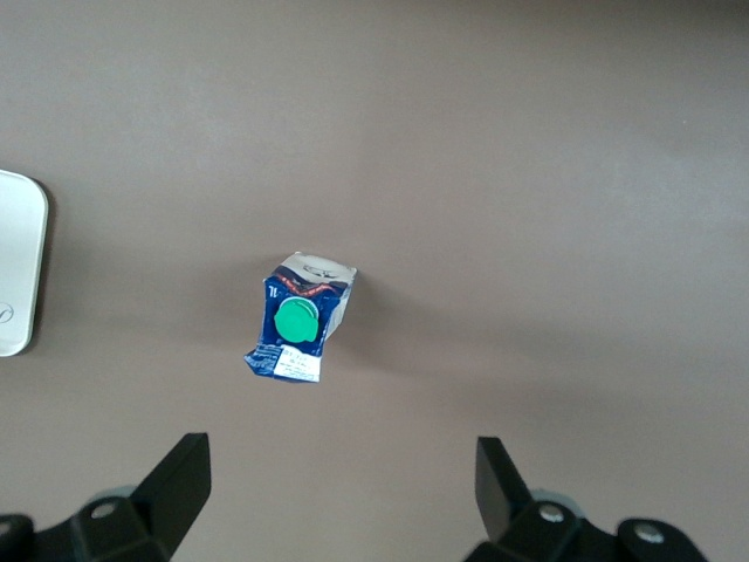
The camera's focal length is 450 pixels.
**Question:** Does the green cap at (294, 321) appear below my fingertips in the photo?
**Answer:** no

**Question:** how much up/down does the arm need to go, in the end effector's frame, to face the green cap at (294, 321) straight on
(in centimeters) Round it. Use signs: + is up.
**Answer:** +1

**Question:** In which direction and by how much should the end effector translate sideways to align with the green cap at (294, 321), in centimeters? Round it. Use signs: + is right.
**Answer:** -5

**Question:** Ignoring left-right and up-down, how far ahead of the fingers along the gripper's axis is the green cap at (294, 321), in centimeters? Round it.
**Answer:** 18

